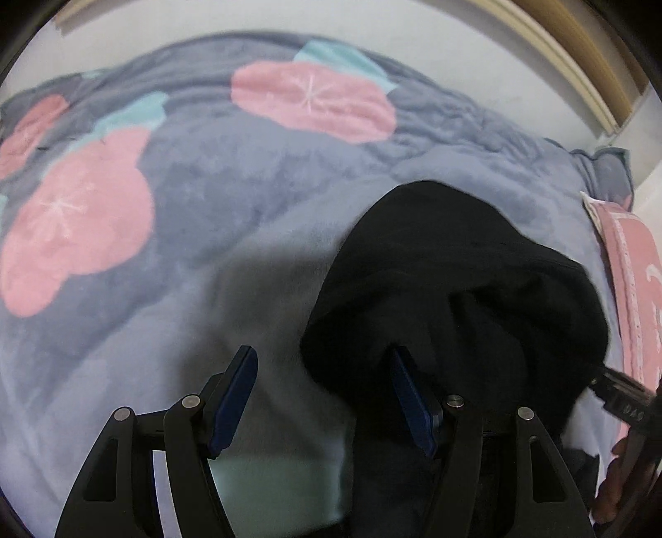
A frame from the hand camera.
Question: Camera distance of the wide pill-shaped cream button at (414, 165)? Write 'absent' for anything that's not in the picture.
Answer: absent

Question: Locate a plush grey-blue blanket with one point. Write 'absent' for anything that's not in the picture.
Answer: (232, 174)

